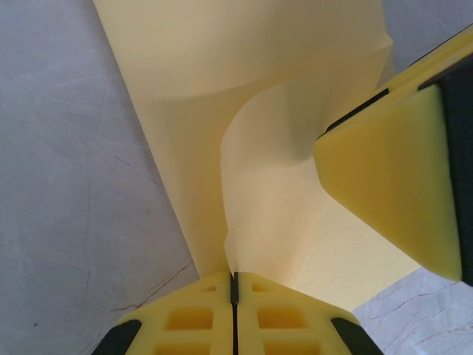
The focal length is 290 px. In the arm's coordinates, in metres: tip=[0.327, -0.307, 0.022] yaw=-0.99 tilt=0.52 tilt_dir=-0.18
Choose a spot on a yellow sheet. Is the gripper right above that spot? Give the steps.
Yellow sheet: at (248, 77)
Spot straight below the gripper: (231, 284)
Gap right in the picture ~ 0.005 m
Gap up in the picture ~ 0.065 m
Picture right, in the arm's axes = (cos(yaw), sin(yaw)) = (cos(-0.99), sin(-0.99)) = (0.549, -0.836)
Picture up, in the arm's axes = (-sin(yaw), cos(yaw)) = (0.836, 0.549)
Move = gap right * picture right + gap up * picture up = 0.005 * (0.549, -0.836) + 0.065 * (0.836, 0.549) = (0.057, 0.032) m
Goal = tip + move = (0.327, -0.307) + (0.057, 0.032) = (0.384, -0.275) m
Distance to move = sqrt(0.057**2 + 0.032**2) = 0.065 m
Lined up (within 0.02 m)? 0.065 >= 0.02, so no
